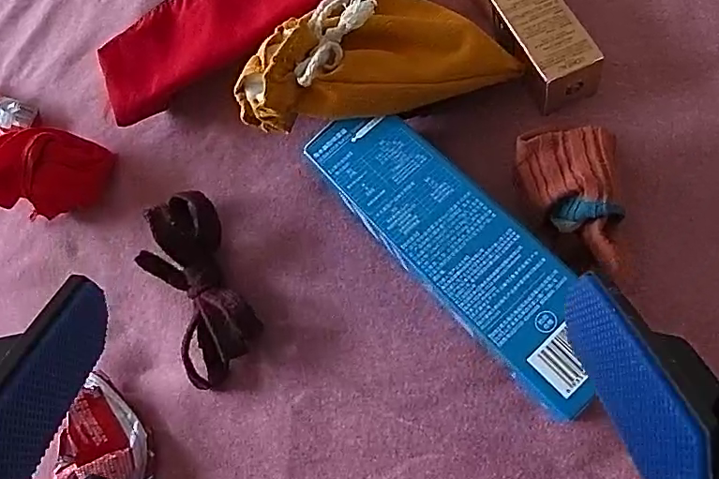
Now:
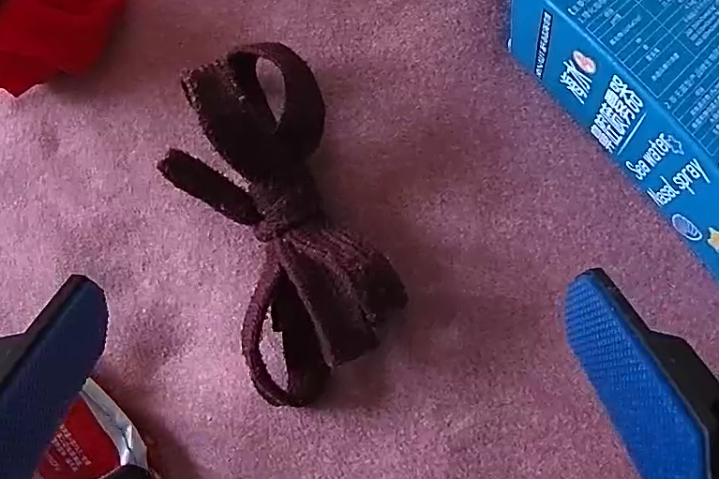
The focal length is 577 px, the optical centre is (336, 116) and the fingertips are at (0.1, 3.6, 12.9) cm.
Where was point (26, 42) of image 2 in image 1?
[56, 188]
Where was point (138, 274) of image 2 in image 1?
[127, 324]
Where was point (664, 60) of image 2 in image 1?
[375, 194]
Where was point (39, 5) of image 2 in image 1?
[61, 166]
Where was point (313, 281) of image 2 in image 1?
[213, 317]
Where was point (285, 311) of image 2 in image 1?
[201, 336]
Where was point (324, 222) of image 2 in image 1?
[221, 287]
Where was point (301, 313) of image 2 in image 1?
[209, 336]
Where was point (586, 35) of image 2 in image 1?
[336, 184]
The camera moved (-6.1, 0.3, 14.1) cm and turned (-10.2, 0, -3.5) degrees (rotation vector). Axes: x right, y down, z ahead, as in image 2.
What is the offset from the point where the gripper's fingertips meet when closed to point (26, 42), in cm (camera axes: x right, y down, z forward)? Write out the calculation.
Same point in image 1: (56, 188)
Lens distortion: too large to triangulate
Depth: about 19.0 cm
Right of the camera: about -11.4 cm
Down from the camera: about -2.7 cm
Offset = (right, down, depth) - fingertips = (-11.4, -2.7, 19.0) - (0.1, 3.6, 12.9) = (-11.5, -6.3, 6.1) cm
If I closed now, would that point be between the fingertips? no
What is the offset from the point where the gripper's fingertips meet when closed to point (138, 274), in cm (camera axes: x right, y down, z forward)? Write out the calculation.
Same point in image 1: (127, 324)
Lens distortion: too large to triangulate
Depth: about 18.9 cm
Right of the camera: about -7.0 cm
Down from the camera: about 5.5 cm
Offset = (right, down, depth) - fingertips = (-7.0, 5.5, 18.9) - (0.1, 3.6, 12.9) = (-7.1, 1.9, 6.0) cm
If I closed now, would that point be between the fingertips? no
